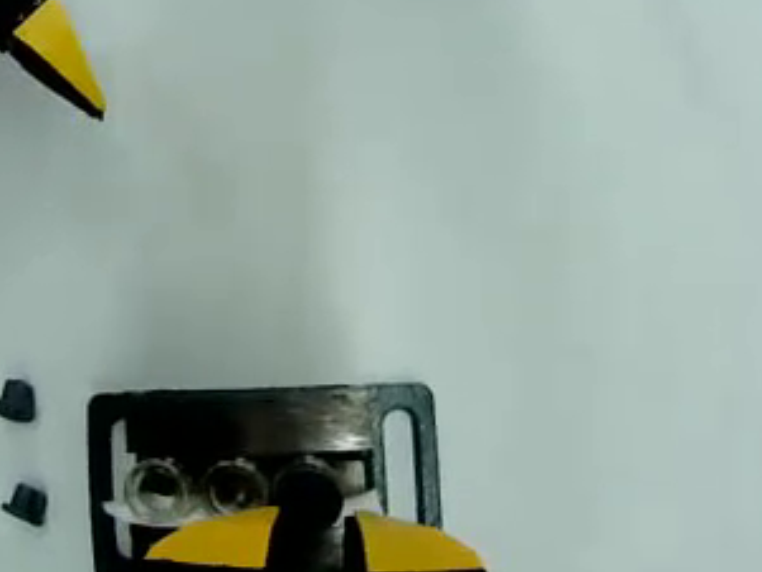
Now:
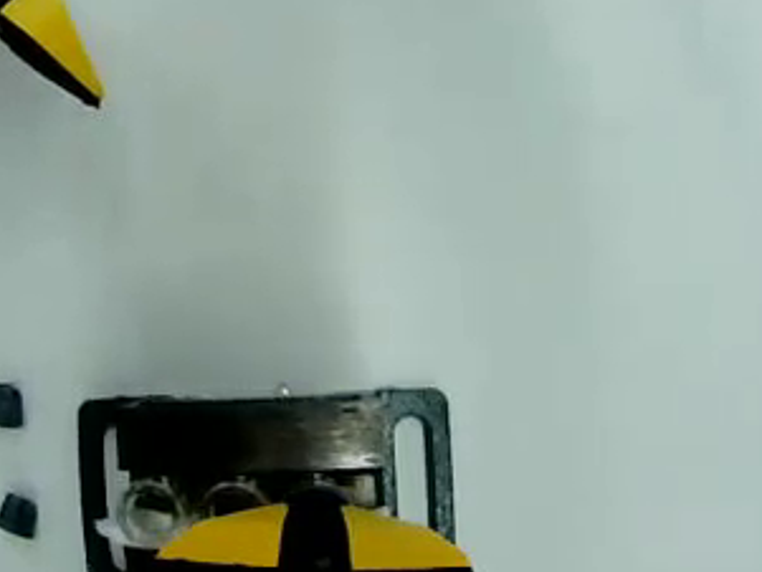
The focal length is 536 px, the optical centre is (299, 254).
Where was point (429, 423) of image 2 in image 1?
[415, 415]
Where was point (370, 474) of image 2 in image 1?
[360, 459]
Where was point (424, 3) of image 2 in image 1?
[411, 24]
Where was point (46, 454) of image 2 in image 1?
[57, 446]
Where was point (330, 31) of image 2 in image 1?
[323, 51]
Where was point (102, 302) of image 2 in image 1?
[109, 303]
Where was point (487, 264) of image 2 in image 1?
[470, 267]
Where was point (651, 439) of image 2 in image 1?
[632, 432]
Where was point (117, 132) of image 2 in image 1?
[119, 143]
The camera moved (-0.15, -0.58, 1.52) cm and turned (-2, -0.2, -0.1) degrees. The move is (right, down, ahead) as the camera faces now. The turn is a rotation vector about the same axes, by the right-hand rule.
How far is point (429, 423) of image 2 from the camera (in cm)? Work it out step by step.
In image 1: (415, 415)
Lens distortion: too large to triangulate
Depth by eye ≈ 18.3 cm
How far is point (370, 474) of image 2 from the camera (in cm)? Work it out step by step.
In image 1: (360, 459)
Lens distortion: too large to triangulate
Depth by eye ≈ 14.4 cm
